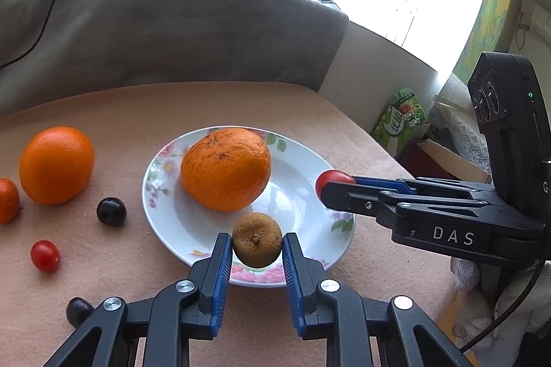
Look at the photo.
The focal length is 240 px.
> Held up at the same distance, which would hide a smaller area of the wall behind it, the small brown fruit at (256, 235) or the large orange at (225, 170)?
the small brown fruit
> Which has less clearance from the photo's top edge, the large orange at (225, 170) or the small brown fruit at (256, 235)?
the large orange
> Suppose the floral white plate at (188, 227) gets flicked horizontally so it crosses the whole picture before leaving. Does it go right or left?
right
